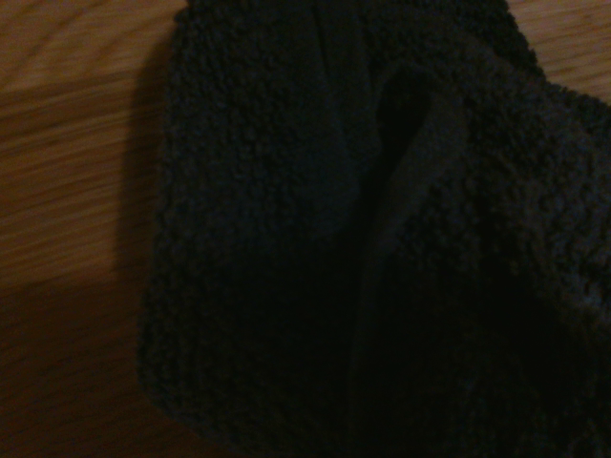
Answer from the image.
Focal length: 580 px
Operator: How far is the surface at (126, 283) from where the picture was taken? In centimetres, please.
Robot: roughly 16.4cm
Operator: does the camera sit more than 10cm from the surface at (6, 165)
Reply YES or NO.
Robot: YES
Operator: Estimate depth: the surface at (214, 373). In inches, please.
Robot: roughly 5.3in
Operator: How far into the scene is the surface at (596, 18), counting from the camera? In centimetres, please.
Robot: roughly 18.1cm
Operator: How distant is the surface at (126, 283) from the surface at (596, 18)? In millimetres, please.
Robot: roughly 163mm
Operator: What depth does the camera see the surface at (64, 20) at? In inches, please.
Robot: roughly 6.5in
